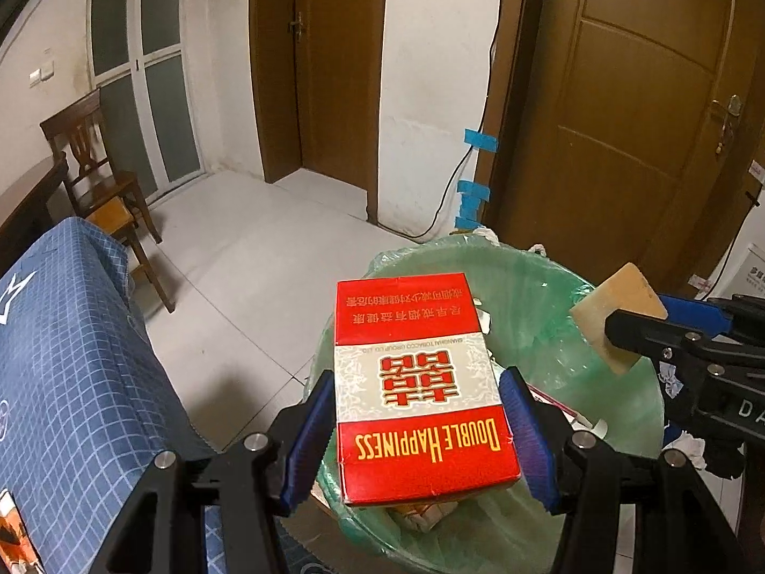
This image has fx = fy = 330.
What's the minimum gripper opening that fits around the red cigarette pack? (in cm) 5.5 cm
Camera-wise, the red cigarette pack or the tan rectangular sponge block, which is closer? the red cigarette pack
